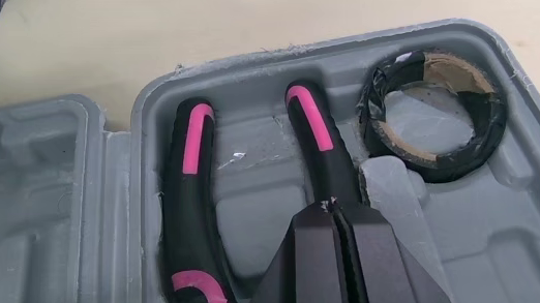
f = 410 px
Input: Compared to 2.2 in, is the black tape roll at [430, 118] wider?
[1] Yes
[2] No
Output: 2
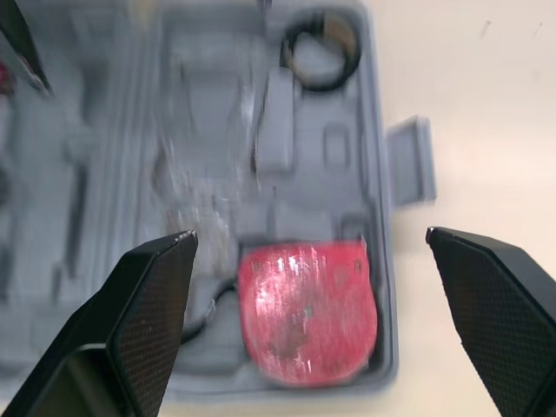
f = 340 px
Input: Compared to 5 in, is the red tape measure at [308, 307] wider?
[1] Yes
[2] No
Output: 2
